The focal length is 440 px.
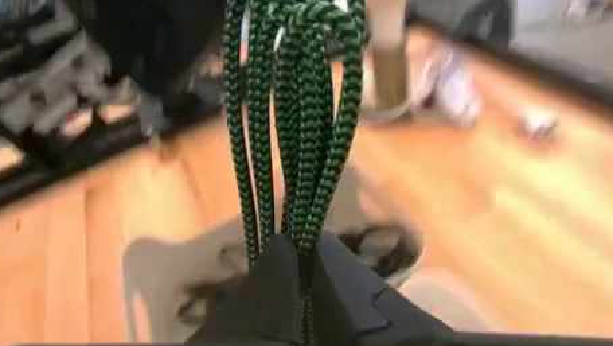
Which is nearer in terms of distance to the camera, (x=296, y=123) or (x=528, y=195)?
(x=296, y=123)

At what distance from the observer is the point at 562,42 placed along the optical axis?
2.11m

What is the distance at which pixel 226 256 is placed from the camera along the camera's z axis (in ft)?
1.22

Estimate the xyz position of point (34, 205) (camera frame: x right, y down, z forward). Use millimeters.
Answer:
(-358, 42, 536)

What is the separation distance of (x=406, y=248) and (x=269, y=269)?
0.22 meters

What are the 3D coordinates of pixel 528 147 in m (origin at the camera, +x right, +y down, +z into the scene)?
(0.208, -0.024, 0.437)

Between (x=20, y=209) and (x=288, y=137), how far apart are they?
57.3cm

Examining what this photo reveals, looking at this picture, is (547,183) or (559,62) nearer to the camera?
(547,183)

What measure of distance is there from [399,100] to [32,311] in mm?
447

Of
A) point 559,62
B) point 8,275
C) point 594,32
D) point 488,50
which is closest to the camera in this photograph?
point 8,275

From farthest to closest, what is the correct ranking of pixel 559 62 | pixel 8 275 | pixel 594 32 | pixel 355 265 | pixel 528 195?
pixel 594 32 → pixel 559 62 → pixel 8 275 → pixel 528 195 → pixel 355 265

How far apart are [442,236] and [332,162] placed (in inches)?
12.10

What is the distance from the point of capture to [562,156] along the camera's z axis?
420mm

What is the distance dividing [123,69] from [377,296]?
13.1cm

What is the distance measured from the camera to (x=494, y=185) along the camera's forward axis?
1.349 feet

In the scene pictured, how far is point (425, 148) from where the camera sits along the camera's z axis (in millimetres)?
464

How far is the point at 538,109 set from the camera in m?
0.47

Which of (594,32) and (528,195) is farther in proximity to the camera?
(594,32)

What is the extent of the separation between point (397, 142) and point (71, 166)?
0.42 metres

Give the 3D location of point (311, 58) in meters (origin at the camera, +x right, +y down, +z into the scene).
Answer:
(0.001, -0.025, 0.096)

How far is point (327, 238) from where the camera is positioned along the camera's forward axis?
0.10 meters

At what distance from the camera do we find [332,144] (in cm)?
9.6

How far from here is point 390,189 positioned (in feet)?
1.42
